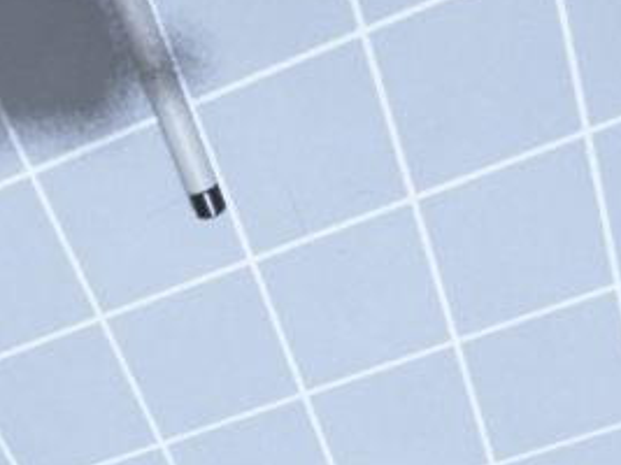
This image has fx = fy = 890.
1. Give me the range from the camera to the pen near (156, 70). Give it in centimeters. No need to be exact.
27 centimeters
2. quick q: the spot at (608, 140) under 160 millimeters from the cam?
nope
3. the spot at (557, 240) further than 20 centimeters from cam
yep
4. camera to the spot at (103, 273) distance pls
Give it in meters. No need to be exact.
0.30 meters
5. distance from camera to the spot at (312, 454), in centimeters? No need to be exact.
33 centimeters
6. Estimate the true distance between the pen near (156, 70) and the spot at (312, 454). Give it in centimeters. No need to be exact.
15 centimeters
